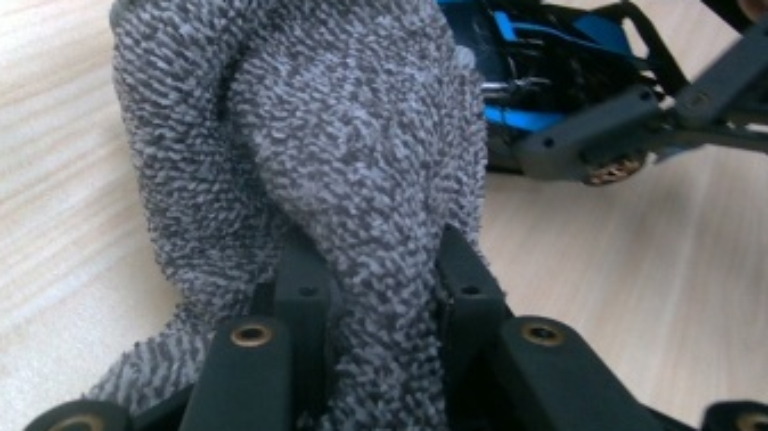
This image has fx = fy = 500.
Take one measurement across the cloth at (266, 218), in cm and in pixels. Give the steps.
Real size ≈ 6.8 cm
Opposite edges: (146, 210), (478, 234)
Size in the image = √((478 − 146)² + (234 − 210)²) = 333 px
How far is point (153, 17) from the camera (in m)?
0.090
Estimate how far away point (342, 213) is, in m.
0.079
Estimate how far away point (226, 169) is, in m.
0.099
